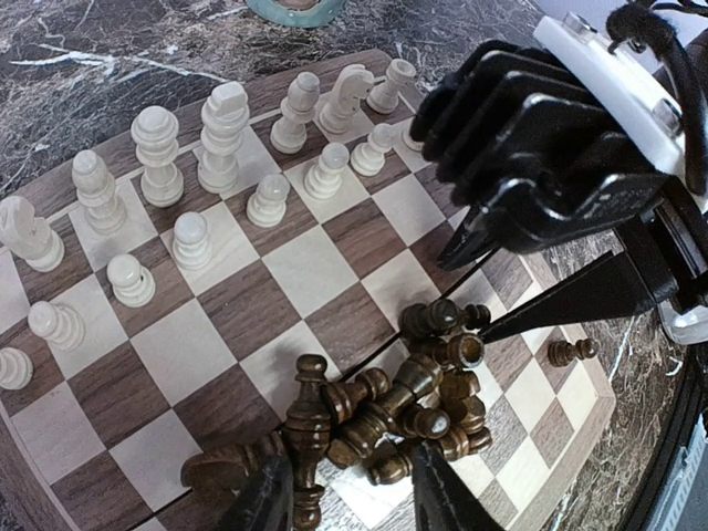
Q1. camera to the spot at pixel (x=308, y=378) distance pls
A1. Maybe 12.7cm.

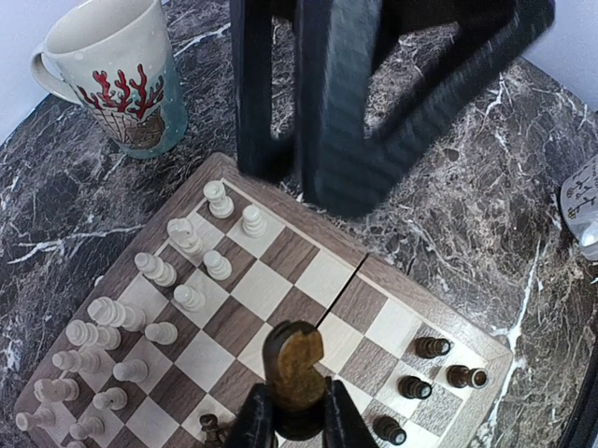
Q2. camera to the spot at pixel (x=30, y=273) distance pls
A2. Maybe 23.4cm.

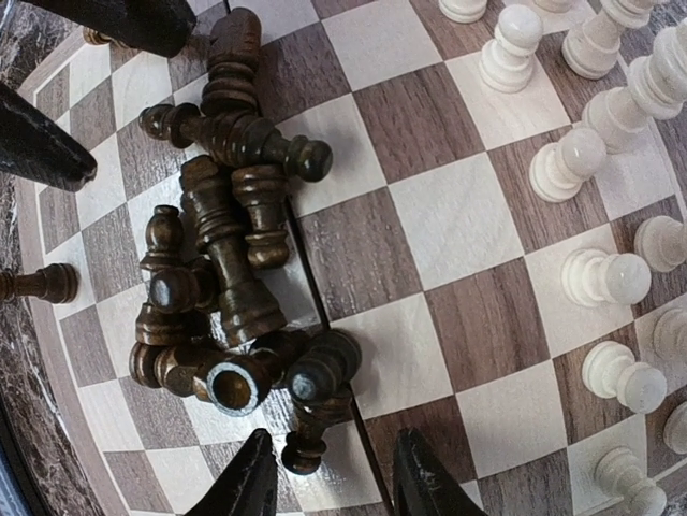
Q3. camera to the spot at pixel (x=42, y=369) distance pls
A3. Maybe 16.7cm.

